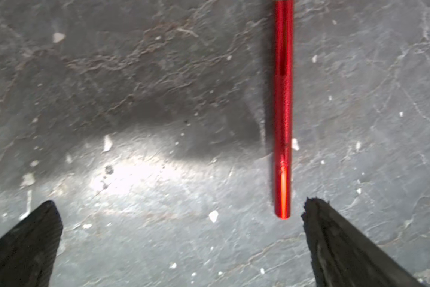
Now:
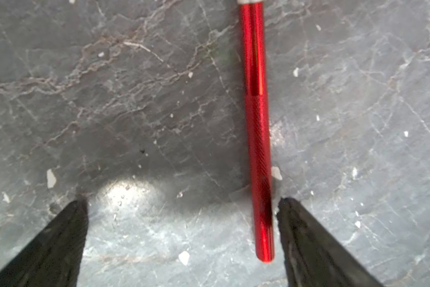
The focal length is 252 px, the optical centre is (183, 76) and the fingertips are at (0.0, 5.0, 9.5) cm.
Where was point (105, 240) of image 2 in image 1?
[148, 199]
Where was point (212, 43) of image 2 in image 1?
[248, 32]
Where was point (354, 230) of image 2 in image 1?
[355, 196]
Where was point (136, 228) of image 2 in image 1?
[175, 188]
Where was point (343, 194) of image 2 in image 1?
[348, 164]
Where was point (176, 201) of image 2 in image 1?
[210, 166]
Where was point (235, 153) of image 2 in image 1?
[261, 125]
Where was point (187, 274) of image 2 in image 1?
[215, 231]
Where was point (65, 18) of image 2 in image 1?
[131, 6]
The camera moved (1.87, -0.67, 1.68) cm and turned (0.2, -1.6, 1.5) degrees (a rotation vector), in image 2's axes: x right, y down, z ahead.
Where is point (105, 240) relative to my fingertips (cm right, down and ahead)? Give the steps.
In image 1: (148, 199)
Lens distortion: small
Corrected for the turn = (148, 199) rotated by (-0.2, 1.6, -1.5) degrees = (158, 200)
Disparity in x = 158 - 105 = 53 px
Pixels from centre = 158 - 183 = -25 px
Depth = (focal length × move right - pixels from centre × move ahead) / disparity = (252 × 1.87 - (-25) × 1.68) / 53 = (471.24 - (-42)) / 53 = 513.24 / 53 = 9.7 cm
Right of the camera ≈ -3.0 cm
Down from the camera ≈ 5.9 cm
From the fingertips = (right, down, depth) - fingertips = (-3.0, 5.9, 9.7) - (0.0, 5.0, 9.5) = (-3.0, 0.9, 0.2) cm
Would the fingertips close on that exact spot? maybe
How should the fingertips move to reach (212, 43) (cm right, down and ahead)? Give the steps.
In image 1: (248, 32)
Lens distortion: small
Corrected for the turn = (248, 32) rotated by (-0.2, 1.6, -1.5) degrees = (254, 31)
Disparity in x = 254 - 212 = 42 px
Pixels from centre = 254 - 183 = 71 px
Depth = (focal length × move right - pixels from centre × move ahead) / disparity = (252 × 1.87 - 71 × 1.68) / 42 = (471.24 - 119.28) / 42 = 351.96 / 42 = 8.4 cm
Right of the camera = (x - centre x) × depth / focal length = (212 - 183) × 8.4 / 252 = 1.0 cm
Down from the camera = (y - centre y) × depth / focal length = (43 - 76) × 8.4 / 252 = -1.1 cm
From the fingertips = (right, down, depth) - fingertips = (1.0, -1.1, 8.4) - (0.0, 5.0, 9.5) = (1.0, -6.1, -1.1) cm
Would the fingertips close on that exact spot? no
